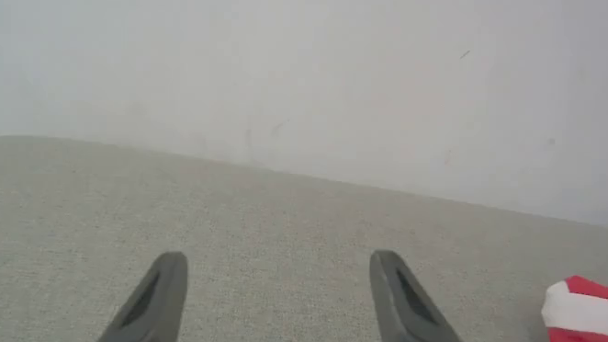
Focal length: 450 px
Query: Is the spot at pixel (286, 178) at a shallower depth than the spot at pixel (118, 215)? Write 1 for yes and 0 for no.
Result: 0
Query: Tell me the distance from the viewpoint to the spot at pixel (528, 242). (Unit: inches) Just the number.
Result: 15.2
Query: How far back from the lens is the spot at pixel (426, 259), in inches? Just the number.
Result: 12.9
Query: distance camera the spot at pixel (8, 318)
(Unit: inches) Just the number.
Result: 9.0
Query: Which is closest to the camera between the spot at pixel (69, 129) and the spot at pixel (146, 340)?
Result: spot at pixel (146, 340)
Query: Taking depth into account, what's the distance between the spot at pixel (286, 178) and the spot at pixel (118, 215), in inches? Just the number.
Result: 6.2
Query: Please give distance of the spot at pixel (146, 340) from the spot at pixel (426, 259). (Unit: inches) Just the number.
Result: 11.0
